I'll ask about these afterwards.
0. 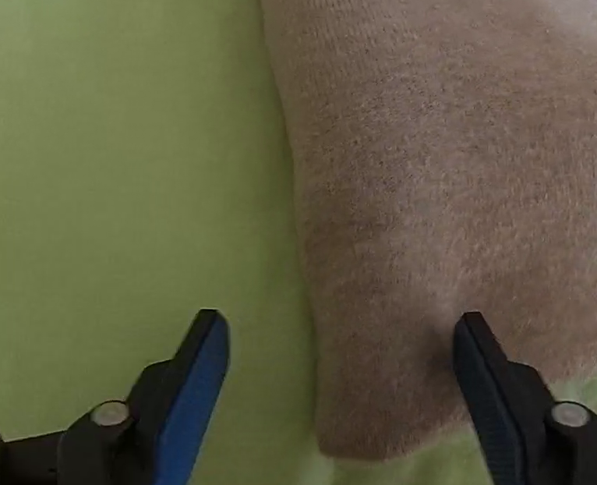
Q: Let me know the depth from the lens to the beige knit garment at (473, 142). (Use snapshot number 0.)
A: ~14.0 cm
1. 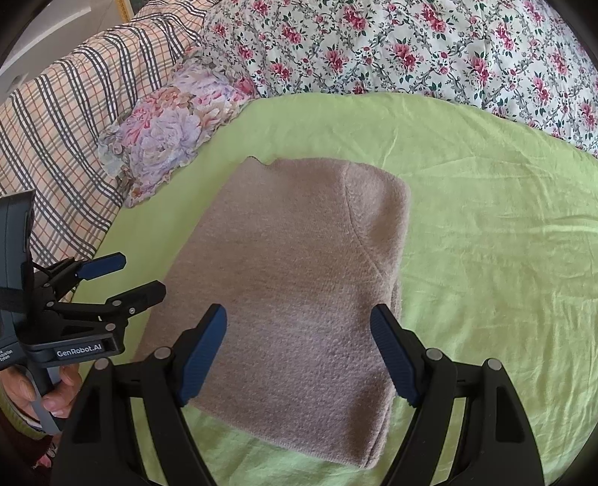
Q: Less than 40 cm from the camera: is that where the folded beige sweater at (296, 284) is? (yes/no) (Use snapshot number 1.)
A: yes
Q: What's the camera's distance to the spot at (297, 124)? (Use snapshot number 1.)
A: ~37.9 cm
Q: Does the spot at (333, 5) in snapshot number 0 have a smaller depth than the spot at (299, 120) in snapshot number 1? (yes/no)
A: yes
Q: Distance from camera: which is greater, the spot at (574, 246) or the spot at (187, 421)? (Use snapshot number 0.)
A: the spot at (574, 246)
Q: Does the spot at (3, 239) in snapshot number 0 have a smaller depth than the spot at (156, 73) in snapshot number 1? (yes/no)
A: yes
